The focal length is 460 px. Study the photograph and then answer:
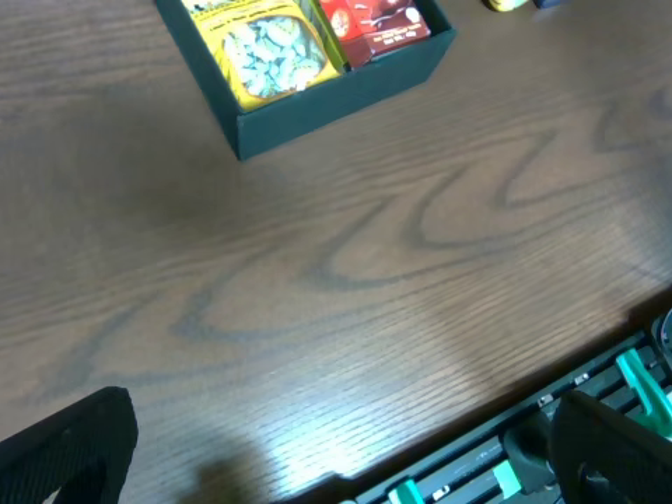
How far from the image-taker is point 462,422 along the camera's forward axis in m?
0.39

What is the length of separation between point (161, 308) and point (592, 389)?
0.37 m

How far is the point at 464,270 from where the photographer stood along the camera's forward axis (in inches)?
16.41

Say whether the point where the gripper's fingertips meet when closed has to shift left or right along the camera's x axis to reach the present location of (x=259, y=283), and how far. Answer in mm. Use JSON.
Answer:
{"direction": "left", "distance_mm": 64}

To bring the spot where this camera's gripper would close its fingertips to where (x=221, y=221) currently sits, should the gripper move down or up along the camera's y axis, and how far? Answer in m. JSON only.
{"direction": "up", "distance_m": 0.060}

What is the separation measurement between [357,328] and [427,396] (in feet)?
0.28

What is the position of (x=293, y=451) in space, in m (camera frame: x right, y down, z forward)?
(-0.034, 0.159, 0.360)

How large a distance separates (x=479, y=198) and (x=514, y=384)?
174 mm

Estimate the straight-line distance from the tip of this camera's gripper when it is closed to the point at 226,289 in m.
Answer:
0.30

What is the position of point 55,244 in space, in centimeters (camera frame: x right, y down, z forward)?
(-22.5, -0.6, 36.3)

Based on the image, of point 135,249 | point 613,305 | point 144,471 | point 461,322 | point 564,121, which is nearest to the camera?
point 144,471

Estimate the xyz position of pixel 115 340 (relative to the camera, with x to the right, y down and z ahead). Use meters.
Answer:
(-0.173, 0.070, 0.355)

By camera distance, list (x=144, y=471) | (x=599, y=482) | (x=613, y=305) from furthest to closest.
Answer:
(x=613, y=305), (x=144, y=471), (x=599, y=482)

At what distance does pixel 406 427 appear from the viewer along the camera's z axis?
1.243 ft

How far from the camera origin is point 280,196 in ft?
1.32

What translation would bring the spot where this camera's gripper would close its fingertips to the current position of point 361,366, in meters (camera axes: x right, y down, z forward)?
(0.022, 0.062, 0.288)

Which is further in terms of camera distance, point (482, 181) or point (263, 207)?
point (482, 181)

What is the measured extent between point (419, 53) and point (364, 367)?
0.878 feet

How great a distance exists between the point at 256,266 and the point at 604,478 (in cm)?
32.9

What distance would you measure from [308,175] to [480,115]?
18.8 cm

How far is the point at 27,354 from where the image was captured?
34.3cm

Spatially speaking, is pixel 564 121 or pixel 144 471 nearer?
pixel 144 471

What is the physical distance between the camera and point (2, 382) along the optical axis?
33.7 cm

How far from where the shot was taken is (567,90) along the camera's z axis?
48.0cm

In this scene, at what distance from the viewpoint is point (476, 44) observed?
47.2cm

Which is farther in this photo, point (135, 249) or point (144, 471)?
point (135, 249)

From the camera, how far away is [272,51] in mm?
394
